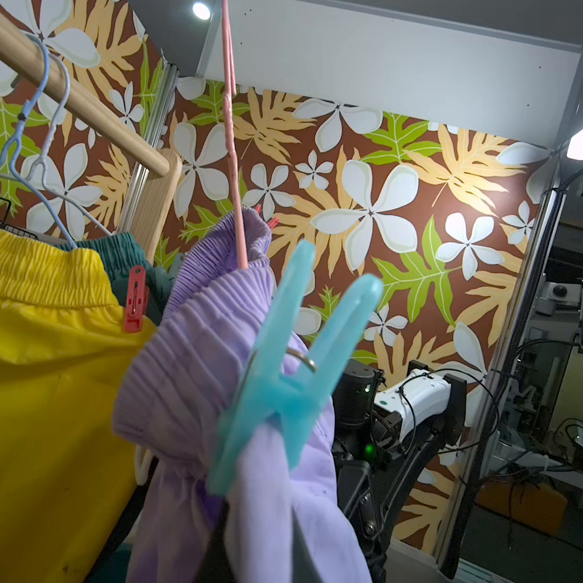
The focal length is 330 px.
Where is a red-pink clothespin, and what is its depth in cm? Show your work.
Location: (138, 292)
Opposite edges: (132, 333), (141, 265)
Apparent span = sqrt((141 - 132)^2 + (333 - 265)^2) = 69 px
True span: about 5.6 cm
Depth = focal length * true span / apparent span = 330 * 5.6 / 69 = 26.8 cm
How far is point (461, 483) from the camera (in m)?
0.74
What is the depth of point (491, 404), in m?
0.73
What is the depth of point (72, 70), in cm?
67.1
